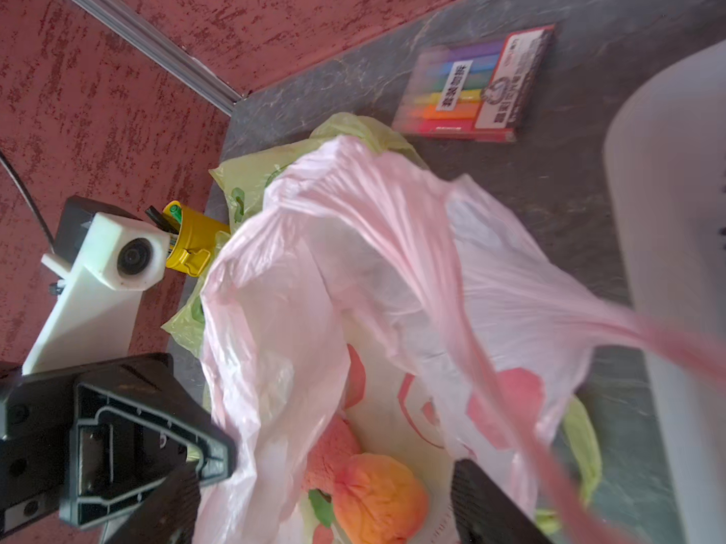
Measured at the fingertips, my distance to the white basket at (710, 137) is 9 inches.
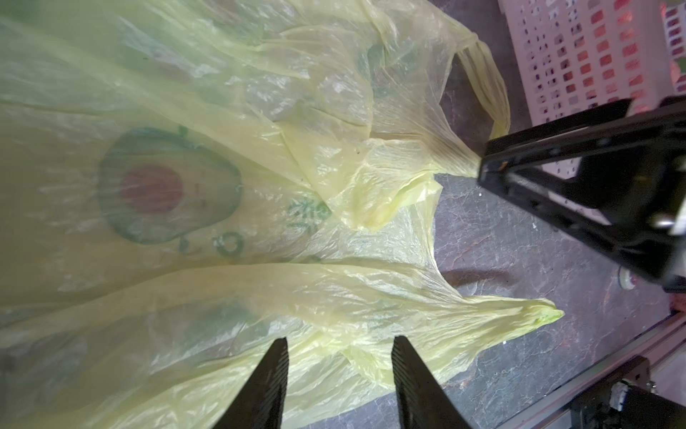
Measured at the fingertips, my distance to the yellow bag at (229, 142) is 5 inches.
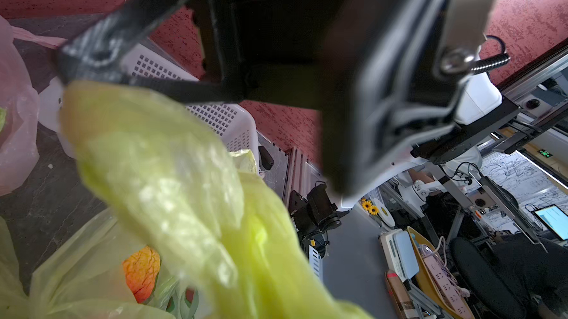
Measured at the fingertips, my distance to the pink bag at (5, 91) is 13 inches.
